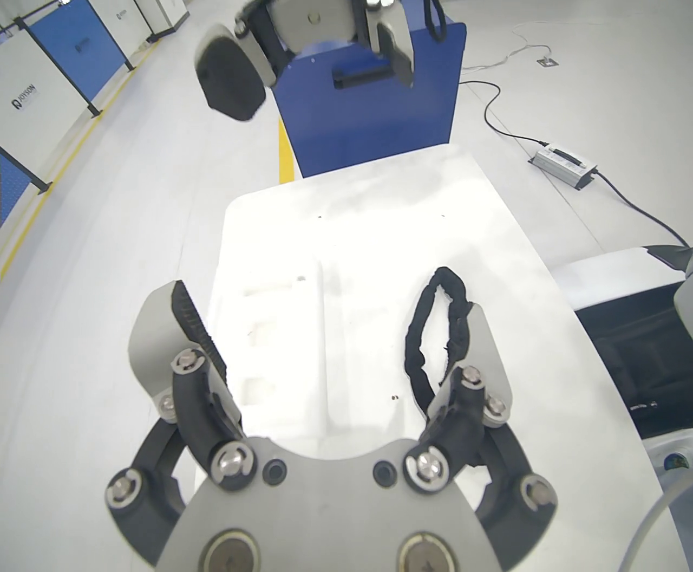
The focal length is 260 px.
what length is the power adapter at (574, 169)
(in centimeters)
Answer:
28.6 cm
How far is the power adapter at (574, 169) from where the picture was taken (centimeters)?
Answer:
114.4 cm
